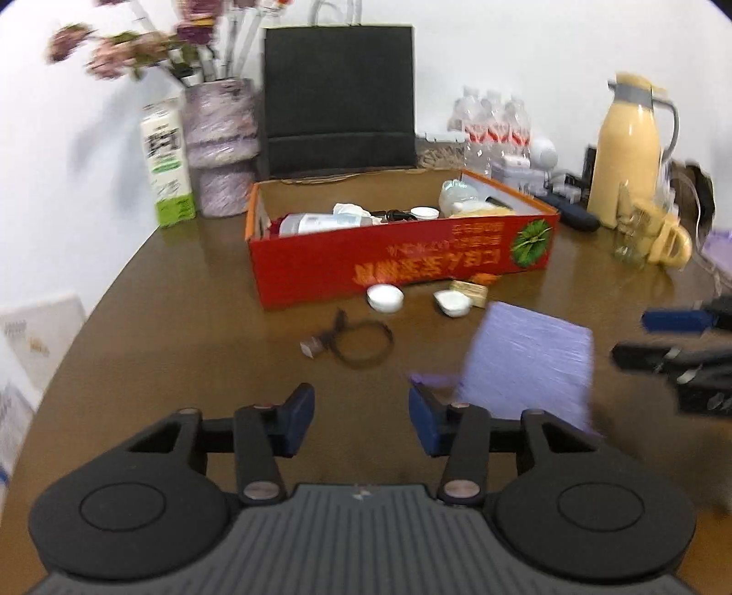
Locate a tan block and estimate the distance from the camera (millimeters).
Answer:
(468, 289), 305 millimeters

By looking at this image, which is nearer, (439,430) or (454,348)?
(439,430)

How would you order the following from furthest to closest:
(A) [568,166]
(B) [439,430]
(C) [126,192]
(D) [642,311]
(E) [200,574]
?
(A) [568,166] → (C) [126,192] → (D) [642,311] → (B) [439,430] → (E) [200,574]

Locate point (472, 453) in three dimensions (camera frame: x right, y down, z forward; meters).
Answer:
(0.026, 0.035, 0.073)

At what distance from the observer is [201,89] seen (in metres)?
0.41

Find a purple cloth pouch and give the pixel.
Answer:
[526, 362]

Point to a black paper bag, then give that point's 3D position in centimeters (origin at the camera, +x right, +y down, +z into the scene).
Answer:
(339, 96), at (-3.9, -34.1, 48.2)

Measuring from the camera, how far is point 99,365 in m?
0.24

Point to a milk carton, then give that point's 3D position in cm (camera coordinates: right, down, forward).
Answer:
[167,165], at (-34.0, -24.4, 48.7)

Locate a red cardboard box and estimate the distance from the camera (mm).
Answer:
(403, 266), 311 mm

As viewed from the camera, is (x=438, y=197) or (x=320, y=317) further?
(x=438, y=197)

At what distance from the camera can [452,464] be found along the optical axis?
6.9 centimetres

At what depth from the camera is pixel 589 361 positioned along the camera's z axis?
230 mm

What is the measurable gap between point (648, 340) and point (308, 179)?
1.541 ft

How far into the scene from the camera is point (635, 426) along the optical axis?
0.17 meters

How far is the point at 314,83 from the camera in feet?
1.52

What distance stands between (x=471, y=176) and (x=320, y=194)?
234 mm

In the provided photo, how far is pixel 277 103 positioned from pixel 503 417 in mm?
533

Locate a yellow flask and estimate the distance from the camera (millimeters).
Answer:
(627, 151), 425 millimeters

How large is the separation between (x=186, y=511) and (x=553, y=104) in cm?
93.4

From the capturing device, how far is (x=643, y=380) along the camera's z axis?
0.678 ft

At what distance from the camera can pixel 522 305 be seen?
0.30 m

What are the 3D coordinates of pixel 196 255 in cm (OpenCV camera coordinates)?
(-22.5, -6.8, 41.8)
